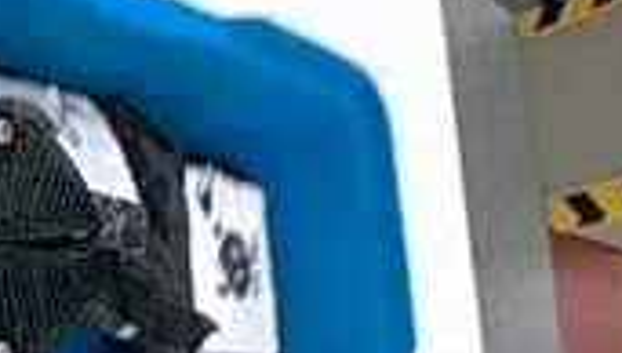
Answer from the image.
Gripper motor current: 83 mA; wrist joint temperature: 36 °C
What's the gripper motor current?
83 mA
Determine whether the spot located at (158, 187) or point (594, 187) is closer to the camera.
The spot located at (158, 187).
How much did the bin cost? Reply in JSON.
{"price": null, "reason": "can't tell from the photo"}
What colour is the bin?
The bin is blue.
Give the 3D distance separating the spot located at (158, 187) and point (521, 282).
2023 millimetres.
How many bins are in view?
Just one.
